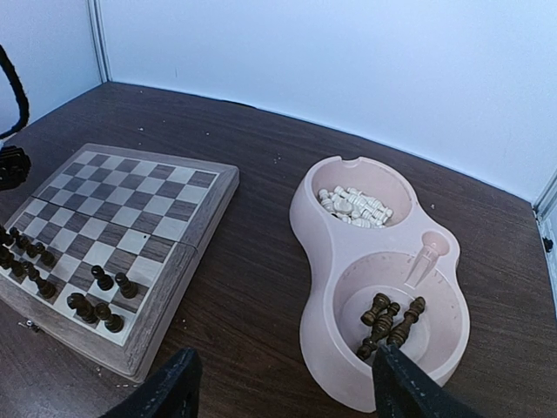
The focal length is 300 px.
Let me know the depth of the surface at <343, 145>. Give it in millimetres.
I'd say 497 millimetres.
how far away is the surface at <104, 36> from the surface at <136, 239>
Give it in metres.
Roughly 0.754 metres.
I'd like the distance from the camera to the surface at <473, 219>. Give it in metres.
About 0.384 metres.
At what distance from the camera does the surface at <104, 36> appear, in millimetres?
Around 662 millimetres.
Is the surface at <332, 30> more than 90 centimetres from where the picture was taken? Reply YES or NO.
NO
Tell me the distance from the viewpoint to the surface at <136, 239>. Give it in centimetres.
Around 28.8 centimetres.
